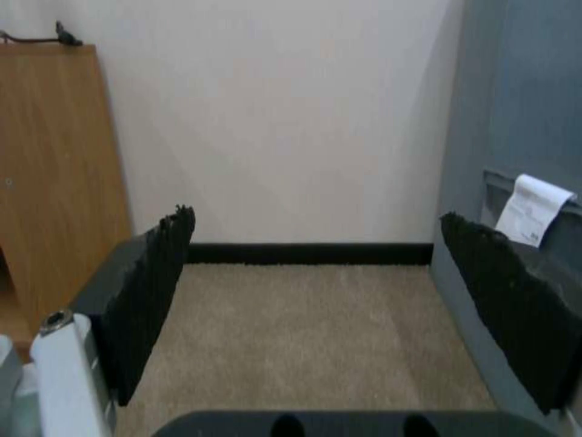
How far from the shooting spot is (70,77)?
1.971ft

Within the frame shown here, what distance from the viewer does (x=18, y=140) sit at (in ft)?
1.615

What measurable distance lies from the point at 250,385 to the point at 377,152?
0.503 metres

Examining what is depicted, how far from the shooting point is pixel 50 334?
0.214 ft

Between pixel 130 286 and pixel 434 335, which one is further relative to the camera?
pixel 434 335

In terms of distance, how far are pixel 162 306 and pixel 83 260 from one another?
0.670 metres

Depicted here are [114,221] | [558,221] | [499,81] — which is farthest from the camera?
[114,221]

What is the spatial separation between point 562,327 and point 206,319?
68.1 cm

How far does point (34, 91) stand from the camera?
52.3 cm

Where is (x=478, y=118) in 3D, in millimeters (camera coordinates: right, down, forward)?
(369, -149, 580)

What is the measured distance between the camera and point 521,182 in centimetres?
40.4

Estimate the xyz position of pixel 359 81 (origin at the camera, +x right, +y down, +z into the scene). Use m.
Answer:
(0.159, -0.243, 0.695)

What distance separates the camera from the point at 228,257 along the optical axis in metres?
0.836

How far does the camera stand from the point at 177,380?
556 mm

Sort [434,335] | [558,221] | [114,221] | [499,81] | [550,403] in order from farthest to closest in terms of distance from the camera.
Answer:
[114,221], [434,335], [499,81], [558,221], [550,403]

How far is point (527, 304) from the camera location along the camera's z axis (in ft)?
0.267

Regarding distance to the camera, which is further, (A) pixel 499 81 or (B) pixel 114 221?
(B) pixel 114 221

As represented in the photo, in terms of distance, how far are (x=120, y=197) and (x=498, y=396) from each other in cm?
87.5

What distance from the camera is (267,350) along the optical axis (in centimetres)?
60.8

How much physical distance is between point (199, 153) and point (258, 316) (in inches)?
13.61

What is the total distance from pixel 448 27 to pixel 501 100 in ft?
0.657

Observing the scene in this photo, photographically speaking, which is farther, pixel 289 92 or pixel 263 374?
pixel 289 92

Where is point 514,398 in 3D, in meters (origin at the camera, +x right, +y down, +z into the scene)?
(0.339, 0.206, 0.446)
